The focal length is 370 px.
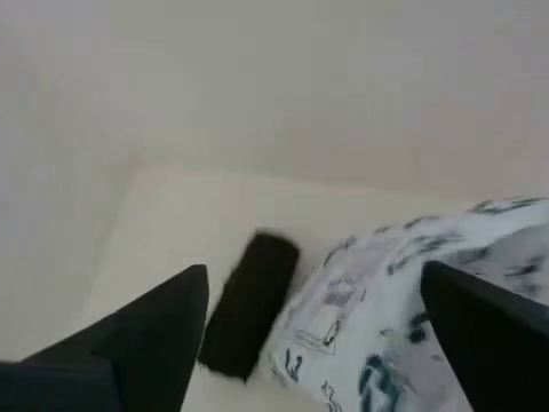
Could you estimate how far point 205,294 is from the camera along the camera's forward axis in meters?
0.103

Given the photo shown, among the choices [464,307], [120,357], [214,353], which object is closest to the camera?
[120,357]

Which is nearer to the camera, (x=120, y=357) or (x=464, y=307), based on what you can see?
(x=120, y=357)

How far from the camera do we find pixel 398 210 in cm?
31.0

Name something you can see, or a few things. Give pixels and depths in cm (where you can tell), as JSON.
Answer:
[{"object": "small black block", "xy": [249, 303], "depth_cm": 28.3}, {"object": "white printed packet", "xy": [411, 303]}]

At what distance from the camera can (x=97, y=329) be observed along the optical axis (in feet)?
0.226

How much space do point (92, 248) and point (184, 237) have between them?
89mm

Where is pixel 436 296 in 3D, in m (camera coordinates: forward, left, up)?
(0.098, -0.043, -0.024)

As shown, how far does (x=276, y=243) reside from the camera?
30.1 cm

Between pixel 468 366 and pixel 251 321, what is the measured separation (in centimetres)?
21.0

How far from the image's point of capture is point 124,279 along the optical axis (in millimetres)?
337

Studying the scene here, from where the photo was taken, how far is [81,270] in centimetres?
34.0

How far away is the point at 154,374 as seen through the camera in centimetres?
7.2

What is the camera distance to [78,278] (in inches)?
13.35

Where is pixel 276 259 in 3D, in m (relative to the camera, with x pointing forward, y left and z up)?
(0.295, -0.002, -0.042)

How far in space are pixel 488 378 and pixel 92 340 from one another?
0.261 ft

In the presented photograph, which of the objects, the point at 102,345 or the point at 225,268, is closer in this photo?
the point at 102,345

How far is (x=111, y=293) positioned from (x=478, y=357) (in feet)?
1.060
